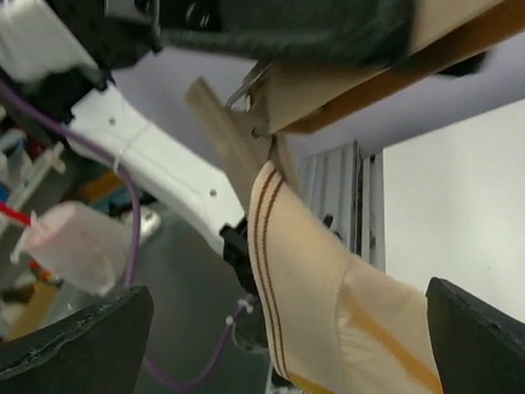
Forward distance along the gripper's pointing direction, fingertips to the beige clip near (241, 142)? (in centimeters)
3.6 cm

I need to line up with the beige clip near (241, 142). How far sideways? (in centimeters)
Left 1.4 cm

